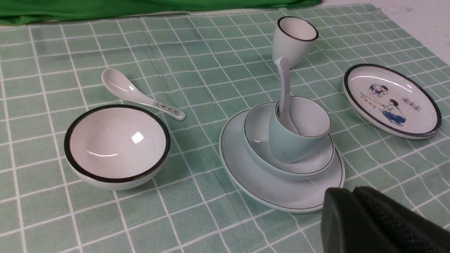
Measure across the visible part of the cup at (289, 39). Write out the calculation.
True size ≈ 7.1 cm
Opposite edges: (274, 32), (309, 50)
Size in pixels = √((309 − 274)² + (50 − 32)²) = 39 px
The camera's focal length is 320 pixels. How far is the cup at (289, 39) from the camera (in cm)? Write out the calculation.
Distance = focal length × true size / size in pixels = 320 × 7.1 / 39 = 58.3 cm
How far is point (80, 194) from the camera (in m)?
0.367
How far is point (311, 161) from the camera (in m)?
0.440
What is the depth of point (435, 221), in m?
0.458
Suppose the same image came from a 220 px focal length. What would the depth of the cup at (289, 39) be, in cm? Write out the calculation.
Distance = focal length × true size / size in pixels = 220 × 7.1 / 39 = 40.1 cm
